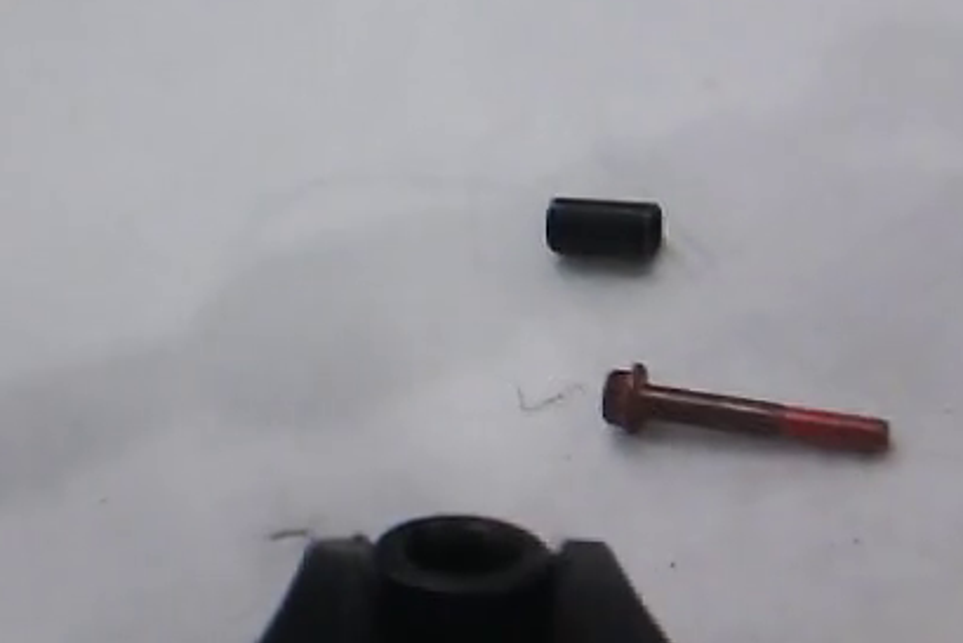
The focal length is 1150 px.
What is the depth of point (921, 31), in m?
0.377
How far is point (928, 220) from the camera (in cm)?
33.3
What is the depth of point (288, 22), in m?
0.488
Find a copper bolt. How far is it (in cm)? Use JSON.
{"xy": [636, 401], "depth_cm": 31.5}
